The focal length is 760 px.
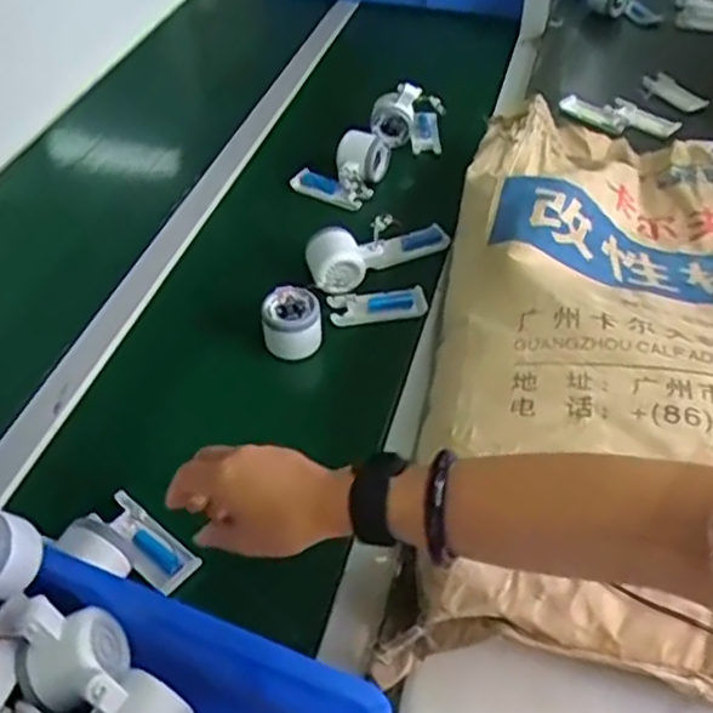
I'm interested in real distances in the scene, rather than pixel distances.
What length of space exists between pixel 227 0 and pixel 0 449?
1002 millimetres

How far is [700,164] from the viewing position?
0.936 m

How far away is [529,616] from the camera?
0.510 metres

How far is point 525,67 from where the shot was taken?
114.5 centimetres

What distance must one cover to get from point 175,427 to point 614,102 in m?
0.775

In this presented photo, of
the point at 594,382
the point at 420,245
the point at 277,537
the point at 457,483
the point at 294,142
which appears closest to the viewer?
the point at 457,483

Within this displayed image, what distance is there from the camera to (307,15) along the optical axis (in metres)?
1.422

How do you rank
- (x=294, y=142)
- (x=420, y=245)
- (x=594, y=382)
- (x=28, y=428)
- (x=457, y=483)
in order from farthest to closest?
(x=294, y=142) → (x=420, y=245) → (x=28, y=428) → (x=594, y=382) → (x=457, y=483)

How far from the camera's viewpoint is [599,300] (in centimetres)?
67.0

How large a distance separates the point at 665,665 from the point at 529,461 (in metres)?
0.202

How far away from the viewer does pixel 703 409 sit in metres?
0.561

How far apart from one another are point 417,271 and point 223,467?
1.523 feet

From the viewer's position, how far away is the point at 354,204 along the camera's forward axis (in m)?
0.947

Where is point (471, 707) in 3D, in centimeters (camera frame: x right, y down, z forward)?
(7.8, 24.0, 51.7)

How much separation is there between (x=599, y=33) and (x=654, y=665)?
3.904 feet

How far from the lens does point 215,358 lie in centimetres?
77.4

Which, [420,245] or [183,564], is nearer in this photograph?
[183,564]

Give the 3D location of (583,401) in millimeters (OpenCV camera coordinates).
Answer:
(172, 34, 573)

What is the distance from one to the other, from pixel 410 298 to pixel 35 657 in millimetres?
495

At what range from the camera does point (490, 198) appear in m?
0.800

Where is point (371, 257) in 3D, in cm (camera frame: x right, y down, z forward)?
(1.7, -10.8, 82.8)

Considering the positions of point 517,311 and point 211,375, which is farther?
point 211,375

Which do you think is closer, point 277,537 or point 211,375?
point 277,537
